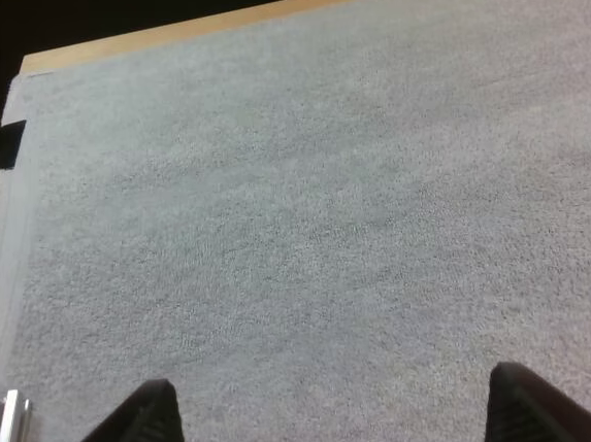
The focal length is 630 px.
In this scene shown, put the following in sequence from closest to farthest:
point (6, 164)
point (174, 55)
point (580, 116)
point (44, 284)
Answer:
point (44, 284) → point (580, 116) → point (6, 164) → point (174, 55)

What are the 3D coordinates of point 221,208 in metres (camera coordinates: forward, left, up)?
(0.473, 0.056, 0.009)

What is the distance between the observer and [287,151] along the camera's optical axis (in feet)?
1.671

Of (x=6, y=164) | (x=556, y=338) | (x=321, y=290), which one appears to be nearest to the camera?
(x=556, y=338)

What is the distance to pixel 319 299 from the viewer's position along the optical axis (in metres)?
0.398

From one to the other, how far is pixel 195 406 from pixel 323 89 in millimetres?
316

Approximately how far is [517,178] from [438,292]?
0.117 m

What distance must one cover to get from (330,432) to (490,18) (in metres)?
0.441

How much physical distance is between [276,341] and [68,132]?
0.317 m

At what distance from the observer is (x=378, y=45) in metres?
0.602

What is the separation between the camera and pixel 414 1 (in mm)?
651

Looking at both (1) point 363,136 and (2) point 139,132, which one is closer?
(1) point 363,136

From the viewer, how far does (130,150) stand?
0.543m

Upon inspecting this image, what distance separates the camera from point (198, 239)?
17.85 inches

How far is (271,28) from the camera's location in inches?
25.87

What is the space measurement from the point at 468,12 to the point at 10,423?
0.526 metres

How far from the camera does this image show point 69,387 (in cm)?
37.8

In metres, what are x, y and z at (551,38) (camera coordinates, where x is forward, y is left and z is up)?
(0.564, -0.228, 0.163)

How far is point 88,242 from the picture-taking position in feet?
1.534

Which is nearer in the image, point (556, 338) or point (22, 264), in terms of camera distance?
point (556, 338)

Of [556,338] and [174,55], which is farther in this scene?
[174,55]

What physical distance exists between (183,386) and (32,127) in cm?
34.3

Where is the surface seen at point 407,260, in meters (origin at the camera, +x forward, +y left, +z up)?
(0.410, -0.074, -0.026)
